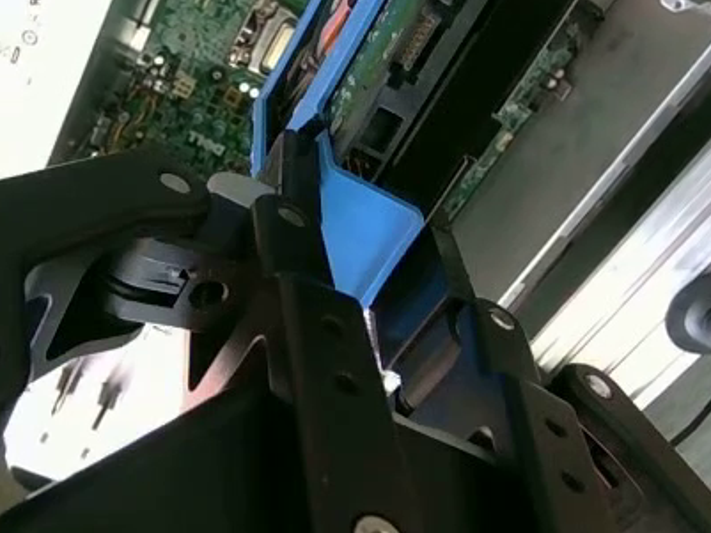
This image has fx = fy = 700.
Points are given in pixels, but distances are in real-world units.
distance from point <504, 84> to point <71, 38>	22.7 cm
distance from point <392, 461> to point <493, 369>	3.7 cm
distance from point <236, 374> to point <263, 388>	1.2 cm
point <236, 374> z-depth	9.6 cm
